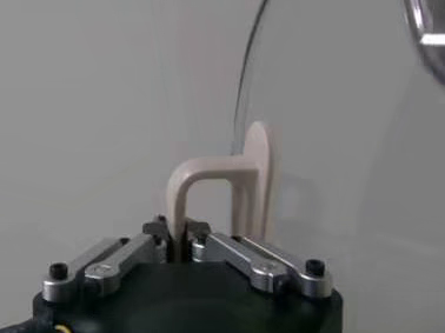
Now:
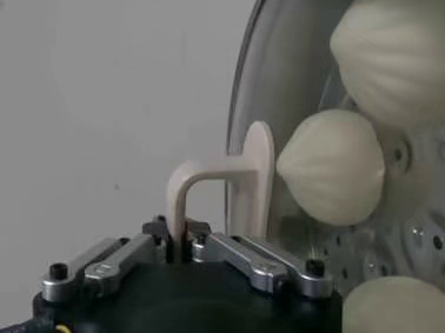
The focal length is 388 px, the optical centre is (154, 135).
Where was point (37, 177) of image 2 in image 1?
[192, 6]
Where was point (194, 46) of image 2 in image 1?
out of view
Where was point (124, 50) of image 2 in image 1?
out of view
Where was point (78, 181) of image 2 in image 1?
[229, 8]
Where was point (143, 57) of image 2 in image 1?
out of view
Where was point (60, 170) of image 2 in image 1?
out of view
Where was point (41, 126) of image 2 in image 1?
out of view
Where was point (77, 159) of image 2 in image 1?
out of view
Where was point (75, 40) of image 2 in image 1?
out of view
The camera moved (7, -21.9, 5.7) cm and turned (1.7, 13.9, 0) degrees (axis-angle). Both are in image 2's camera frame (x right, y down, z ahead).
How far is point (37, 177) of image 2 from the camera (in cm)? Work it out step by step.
Same point in image 1: (192, 6)
Lens distortion: small
Without the rotation = (192, 6) rotated by (-1.7, -13.9, 0) degrees = (97, 18)
Parallax in y = 18 - 177 = -159 px
Pixels from centre = 18 - 135 = -117 px
Depth = (focal length * move down - pixels from centre * move ahead) / parallax = (388 * (-21.9) - (-117) * 5.7) / (-159) = (-8497.2 - (-666.9)) / (-159) = -7830.3 / (-159) = 49.2 cm
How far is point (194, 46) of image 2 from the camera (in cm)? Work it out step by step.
Same point in image 1: out of view, so can't triangulate
Depth ≈ 47.3 cm
